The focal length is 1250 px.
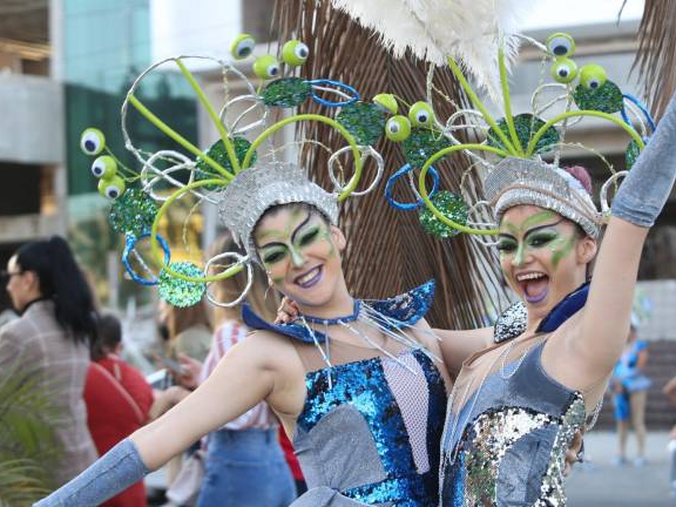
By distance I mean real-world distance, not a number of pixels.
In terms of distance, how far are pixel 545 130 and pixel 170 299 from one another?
938 mm

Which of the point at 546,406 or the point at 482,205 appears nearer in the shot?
the point at 546,406

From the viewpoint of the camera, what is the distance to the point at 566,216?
260 cm

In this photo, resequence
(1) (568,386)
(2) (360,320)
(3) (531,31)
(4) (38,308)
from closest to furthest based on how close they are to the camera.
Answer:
(1) (568,386) < (2) (360,320) < (4) (38,308) < (3) (531,31)

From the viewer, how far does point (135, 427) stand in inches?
203

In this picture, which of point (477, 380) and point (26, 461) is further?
point (26, 461)

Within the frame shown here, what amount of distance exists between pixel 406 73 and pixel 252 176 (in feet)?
3.40

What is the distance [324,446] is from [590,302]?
2.37ft

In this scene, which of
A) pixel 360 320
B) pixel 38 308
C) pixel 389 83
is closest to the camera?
pixel 360 320

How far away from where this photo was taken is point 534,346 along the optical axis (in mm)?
2584

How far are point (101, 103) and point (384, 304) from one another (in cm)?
2054

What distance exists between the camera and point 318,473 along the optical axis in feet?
9.03

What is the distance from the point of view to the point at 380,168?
2889 millimetres

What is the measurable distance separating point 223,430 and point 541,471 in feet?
8.49

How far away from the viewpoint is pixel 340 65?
3734 mm

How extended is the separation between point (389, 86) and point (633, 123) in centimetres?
103

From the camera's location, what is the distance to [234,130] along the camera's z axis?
295 cm

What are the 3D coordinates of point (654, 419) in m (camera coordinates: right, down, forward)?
(3.76, 1.97, 14.79)

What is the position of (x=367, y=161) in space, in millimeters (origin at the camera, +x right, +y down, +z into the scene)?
(92, -283, 3851)

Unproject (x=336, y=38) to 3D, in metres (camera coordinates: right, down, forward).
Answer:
(-0.01, -0.64, 3.72)

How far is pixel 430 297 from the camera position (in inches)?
120

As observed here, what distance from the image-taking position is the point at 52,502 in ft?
8.26

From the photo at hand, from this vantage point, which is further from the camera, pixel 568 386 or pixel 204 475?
pixel 204 475
